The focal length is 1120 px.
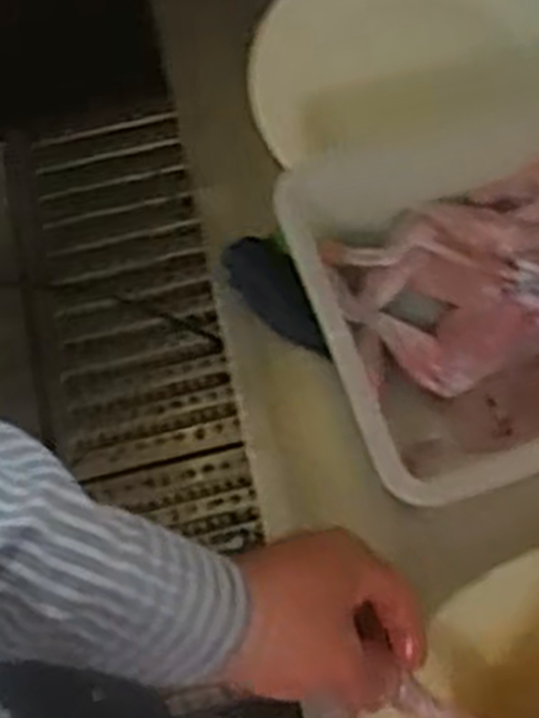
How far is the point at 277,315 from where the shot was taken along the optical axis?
762 millimetres

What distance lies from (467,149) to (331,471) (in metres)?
0.240

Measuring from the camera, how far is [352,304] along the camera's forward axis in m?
0.715

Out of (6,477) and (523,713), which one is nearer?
(6,477)

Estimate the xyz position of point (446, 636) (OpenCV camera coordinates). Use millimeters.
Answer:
(104, 161, 654)

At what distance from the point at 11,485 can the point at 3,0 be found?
4.700ft

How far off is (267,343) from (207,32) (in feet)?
1.112

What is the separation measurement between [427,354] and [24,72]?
4.075 ft

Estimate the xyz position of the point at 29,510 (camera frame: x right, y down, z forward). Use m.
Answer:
(-0.095, 0.060, 0.464)

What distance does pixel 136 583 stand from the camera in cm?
48.2

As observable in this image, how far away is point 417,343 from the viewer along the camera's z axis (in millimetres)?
714

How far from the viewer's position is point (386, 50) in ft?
2.672

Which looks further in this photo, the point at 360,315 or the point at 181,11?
the point at 181,11

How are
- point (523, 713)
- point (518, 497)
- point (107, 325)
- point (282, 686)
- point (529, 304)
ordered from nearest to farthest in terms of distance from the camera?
point (282, 686)
point (523, 713)
point (529, 304)
point (518, 497)
point (107, 325)

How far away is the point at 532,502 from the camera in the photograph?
78.7cm

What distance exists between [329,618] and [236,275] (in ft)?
0.948

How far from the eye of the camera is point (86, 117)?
5.703 ft

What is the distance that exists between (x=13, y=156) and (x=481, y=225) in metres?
1.175

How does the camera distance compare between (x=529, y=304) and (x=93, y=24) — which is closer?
(x=529, y=304)

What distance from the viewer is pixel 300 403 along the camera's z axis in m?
0.764

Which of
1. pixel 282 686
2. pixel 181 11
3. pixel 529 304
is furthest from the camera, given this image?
pixel 181 11

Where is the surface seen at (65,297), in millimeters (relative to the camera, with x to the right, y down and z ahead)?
(-293, -91, 1652)

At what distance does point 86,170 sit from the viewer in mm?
1708
